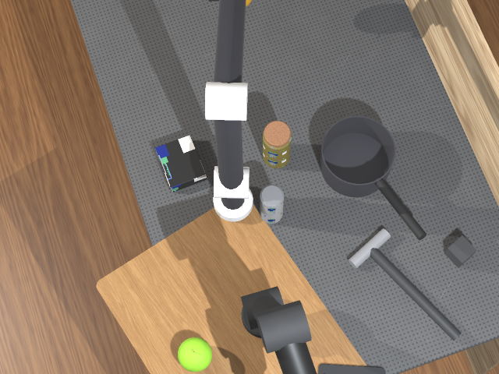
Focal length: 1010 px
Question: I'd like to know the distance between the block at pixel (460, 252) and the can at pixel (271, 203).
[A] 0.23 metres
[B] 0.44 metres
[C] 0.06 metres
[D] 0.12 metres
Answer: [B]

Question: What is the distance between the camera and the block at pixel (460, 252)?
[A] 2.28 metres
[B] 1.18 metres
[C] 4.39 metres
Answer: [A]

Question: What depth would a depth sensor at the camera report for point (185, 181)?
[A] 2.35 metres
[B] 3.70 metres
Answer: [A]

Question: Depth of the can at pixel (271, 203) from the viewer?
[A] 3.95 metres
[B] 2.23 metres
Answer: [B]

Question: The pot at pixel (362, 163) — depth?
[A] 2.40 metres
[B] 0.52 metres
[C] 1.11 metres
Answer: [A]

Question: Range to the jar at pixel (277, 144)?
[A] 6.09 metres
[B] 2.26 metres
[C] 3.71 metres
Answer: [B]

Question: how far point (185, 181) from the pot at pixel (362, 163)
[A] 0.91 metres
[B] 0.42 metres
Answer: [B]

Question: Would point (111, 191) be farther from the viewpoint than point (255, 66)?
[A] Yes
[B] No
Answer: [A]

